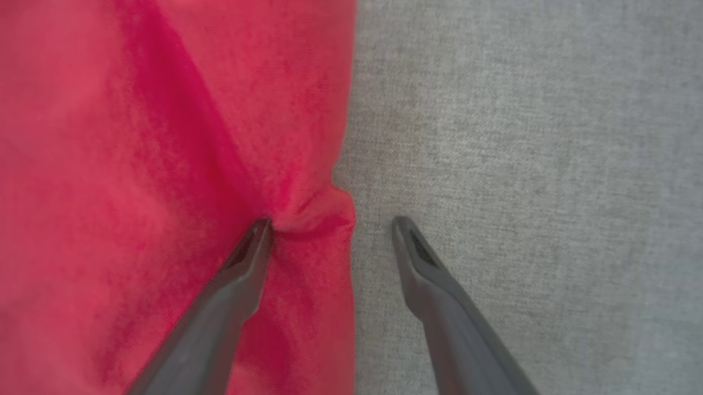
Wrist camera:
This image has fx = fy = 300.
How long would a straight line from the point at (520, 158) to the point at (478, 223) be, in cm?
Approximately 2.5 centimeters
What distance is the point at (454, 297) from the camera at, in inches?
Approximately 2.9 inches
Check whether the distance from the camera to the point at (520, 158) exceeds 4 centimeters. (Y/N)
Y
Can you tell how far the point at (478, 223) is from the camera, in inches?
Approximately 3.9 inches
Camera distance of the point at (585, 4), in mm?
Approximately 98 millimeters
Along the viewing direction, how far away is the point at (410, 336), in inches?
Approximately 4.0 inches
